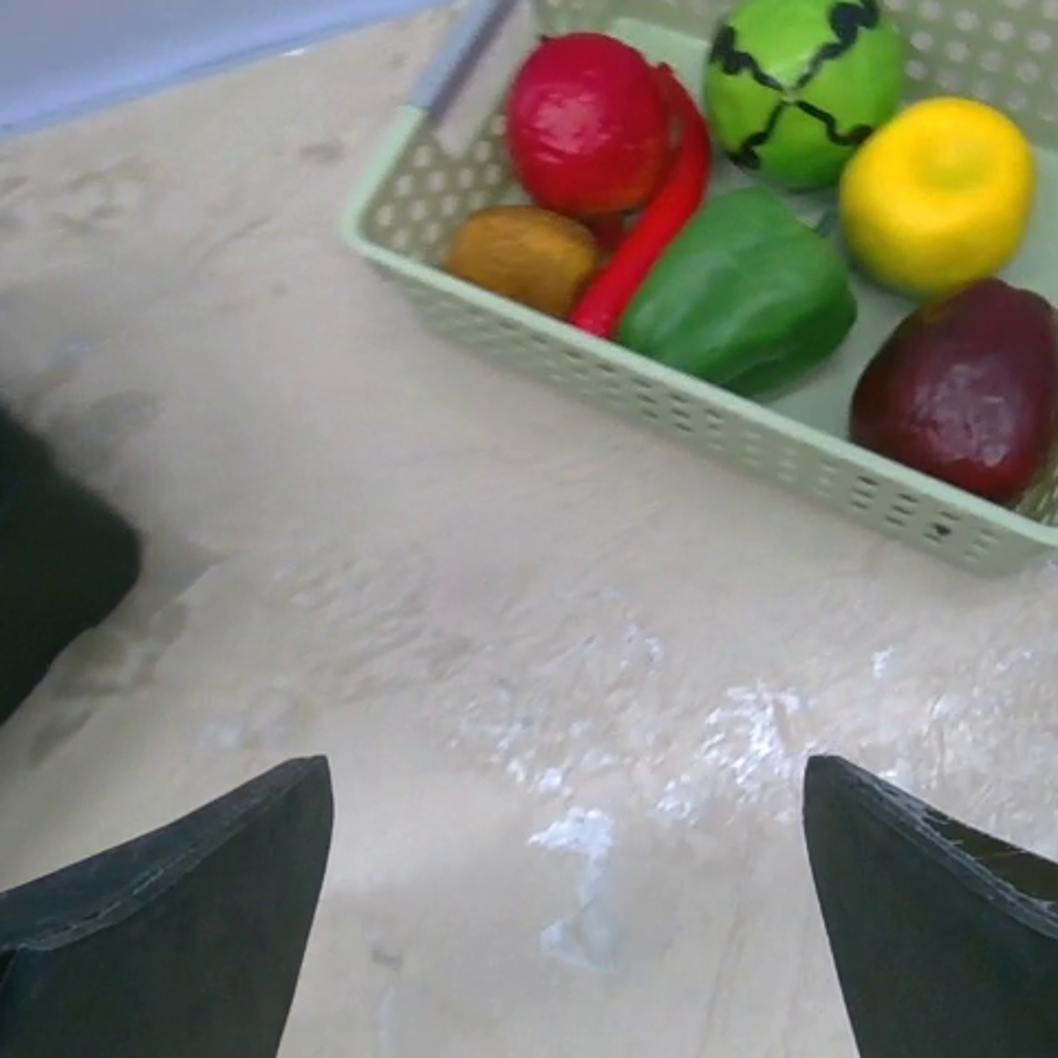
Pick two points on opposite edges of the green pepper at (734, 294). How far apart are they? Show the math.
Physical size ≈ 7.4 cm
Opposite edges: (668, 248), (825, 358)
Size in the image = √((825 − 668)² + (358 − 248)²) = 192 px
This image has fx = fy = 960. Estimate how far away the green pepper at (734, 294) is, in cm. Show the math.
Distance from the camera = focal length × physical size ÷ size in the image = 960 × 7.4 ÷ 192 = 37.0 cm
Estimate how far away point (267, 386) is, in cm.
44.4
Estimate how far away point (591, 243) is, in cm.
40.2
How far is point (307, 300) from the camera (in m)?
0.454
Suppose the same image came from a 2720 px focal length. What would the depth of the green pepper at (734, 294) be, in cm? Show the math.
Distance from the camera = focal length × physical size ÷ size in the image = 2720 × 7.4 ÷ 192 = 104.8 cm
